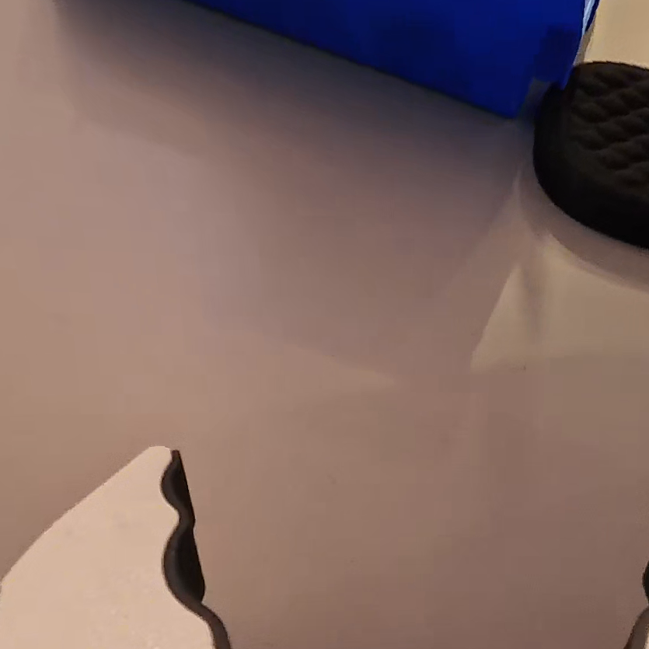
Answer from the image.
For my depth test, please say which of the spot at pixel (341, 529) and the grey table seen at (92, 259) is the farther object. the grey table seen at (92, 259)
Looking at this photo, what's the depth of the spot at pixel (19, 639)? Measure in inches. around 3.1 inches
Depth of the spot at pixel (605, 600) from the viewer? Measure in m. around 0.183 meters
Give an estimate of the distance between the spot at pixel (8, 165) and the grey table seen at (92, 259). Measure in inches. around 2.4 inches
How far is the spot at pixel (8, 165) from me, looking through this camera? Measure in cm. around 30.4 centimeters
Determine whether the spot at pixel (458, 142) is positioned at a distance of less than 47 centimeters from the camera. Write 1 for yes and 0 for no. 1
